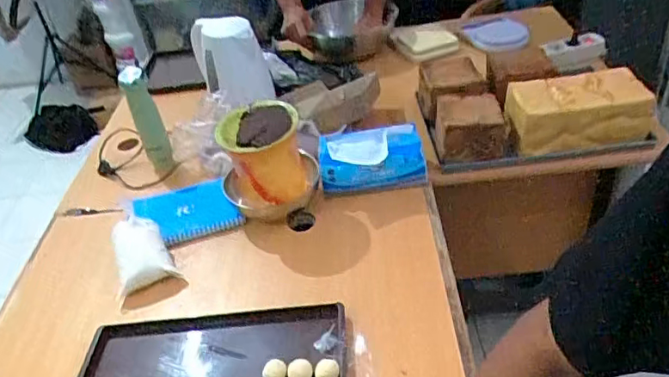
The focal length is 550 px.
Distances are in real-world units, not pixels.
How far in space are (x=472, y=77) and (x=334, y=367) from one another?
0.66 metres

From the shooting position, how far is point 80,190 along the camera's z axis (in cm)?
107.5

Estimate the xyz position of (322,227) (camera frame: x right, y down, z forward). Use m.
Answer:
(-0.022, 0.068, 0.954)

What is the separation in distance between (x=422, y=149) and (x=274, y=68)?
421mm

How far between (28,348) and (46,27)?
2.14 m

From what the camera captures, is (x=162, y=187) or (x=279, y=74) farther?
(x=279, y=74)

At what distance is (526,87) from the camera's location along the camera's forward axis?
1.01 m

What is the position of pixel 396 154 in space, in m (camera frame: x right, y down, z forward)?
(0.109, -0.059, 0.953)

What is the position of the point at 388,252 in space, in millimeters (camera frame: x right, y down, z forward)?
(84, 100, 857)

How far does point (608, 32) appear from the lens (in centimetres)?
128.8

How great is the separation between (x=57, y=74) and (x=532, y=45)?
216.7 centimetres

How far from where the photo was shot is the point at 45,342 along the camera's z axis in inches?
32.34

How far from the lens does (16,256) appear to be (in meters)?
1.89

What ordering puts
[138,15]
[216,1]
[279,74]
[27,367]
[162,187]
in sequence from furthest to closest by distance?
[138,15] → [216,1] → [279,74] → [162,187] → [27,367]

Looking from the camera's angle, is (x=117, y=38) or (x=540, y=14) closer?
(x=540, y=14)

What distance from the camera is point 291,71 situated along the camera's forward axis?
1.24m

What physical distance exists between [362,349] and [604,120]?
608mm

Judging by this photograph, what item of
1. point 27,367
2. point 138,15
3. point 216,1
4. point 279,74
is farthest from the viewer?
point 138,15

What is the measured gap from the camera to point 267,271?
2.806 feet

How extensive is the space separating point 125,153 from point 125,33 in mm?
1511

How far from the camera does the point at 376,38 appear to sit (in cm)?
144.7

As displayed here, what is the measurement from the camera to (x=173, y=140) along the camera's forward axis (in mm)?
1070

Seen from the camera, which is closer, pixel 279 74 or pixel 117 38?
pixel 279 74
